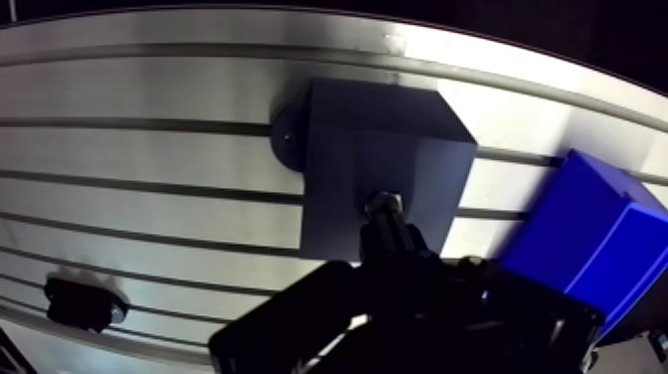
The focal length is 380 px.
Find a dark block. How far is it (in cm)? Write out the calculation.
Position in the image: (393, 144)
Endpoints: (305, 168), (465, 178)
Apparent size = √((465 - 305)² + (178 - 168)²) = 160 px
Real size ≈ 7.2 cm
Depth = focal length × real size / apparent size = 380 × 7.2 / 160 = 17.1 cm
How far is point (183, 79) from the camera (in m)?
0.211
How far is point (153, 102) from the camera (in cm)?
21.8
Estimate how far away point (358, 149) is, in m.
0.158
